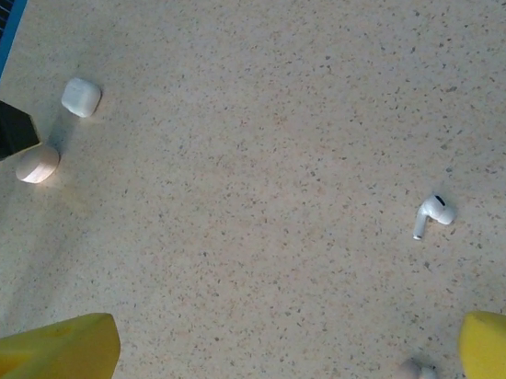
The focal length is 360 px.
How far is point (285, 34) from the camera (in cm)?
34.3
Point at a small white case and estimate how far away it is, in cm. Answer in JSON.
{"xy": [81, 97], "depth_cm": 44.7}
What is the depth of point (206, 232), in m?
0.334
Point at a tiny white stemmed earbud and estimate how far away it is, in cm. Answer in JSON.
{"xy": [434, 209], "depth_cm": 23.7}
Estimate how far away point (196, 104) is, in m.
0.377
